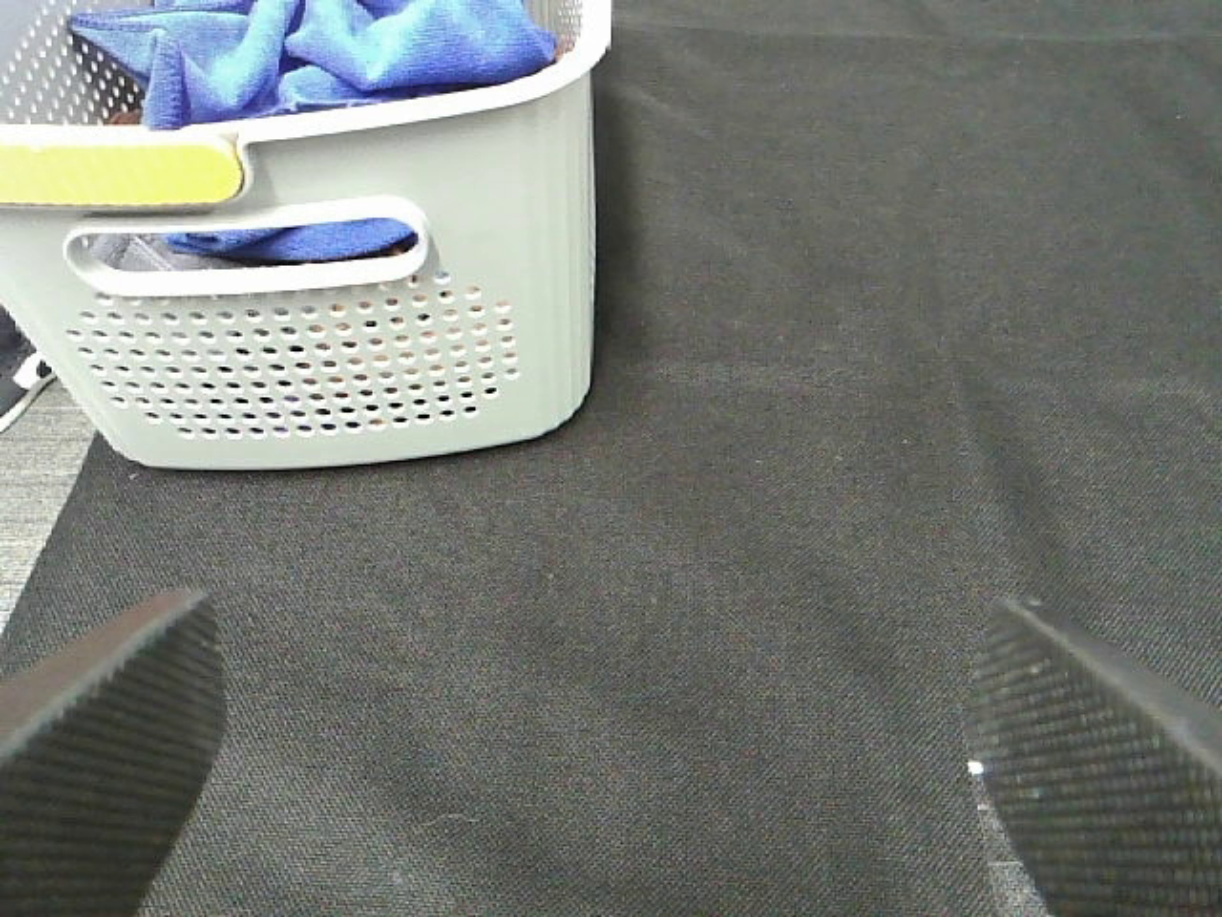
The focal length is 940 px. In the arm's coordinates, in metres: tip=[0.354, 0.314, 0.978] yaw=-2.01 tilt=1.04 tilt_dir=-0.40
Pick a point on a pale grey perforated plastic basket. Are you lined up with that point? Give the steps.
Pale grey perforated plastic basket: pixel (346, 365)
Where the gripper would land if lowered vertically: below the picture
Offset right in the picture ≈ -0.111 m
Offset up in the picture ≈ 0.205 m
Picture right, in the arm's axes = (cos(yaw), sin(yaw)) = (cos(-2.01), sin(-2.01)) = (-0.425, -0.905)
Picture up, in the arm's axes = (-sin(yaw), cos(yaw)) = (0.905, -0.425)
Move = offset right × picture right + offset up × picture up = -0.111 × (-0.425, -0.905) + 0.205 × (0.905, -0.425) = (0.233, 0.013) m
New position = tip + move = (0.354, 0.314) + (0.233, 0.013) = (0.587, 0.327) m
Distance to move = √(0.233² + 0.013²) = 0.233 m
Lined up (within 0.02 m)? 0.233 ≥ 0.02, so no
